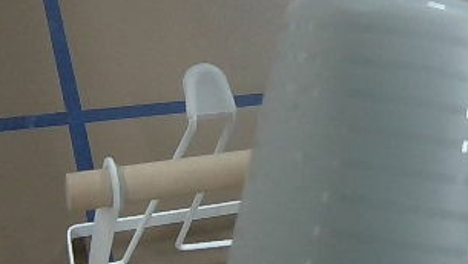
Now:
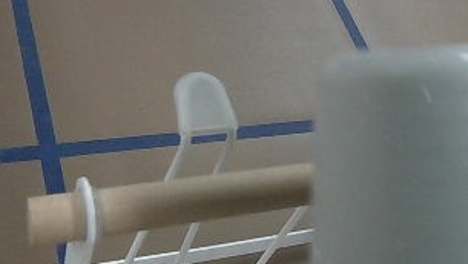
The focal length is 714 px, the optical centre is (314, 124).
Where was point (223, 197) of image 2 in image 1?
[222, 173]
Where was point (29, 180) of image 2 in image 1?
[59, 144]
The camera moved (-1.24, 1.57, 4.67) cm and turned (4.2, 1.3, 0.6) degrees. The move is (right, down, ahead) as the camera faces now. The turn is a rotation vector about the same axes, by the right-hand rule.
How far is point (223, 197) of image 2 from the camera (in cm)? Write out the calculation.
In image 1: (222, 173)
Lens distortion: small
Corrected for the turn = (222, 173) rotated by (-4.2, -1.3, -0.6) degrees = (205, 227)
Disparity in y = 227 − 197 = 30 px
Pixels from centre = 227 − 124 = 103 px
Depth = (focal length × move down − pixels from centre × move ahead) ÷ disparity = (714 × 1.57 − 103 × 4.67) ÷ 30 = (1120.98 − 481.01) ÷ 30 = 639.97 ÷ 30 = 21.3 cm
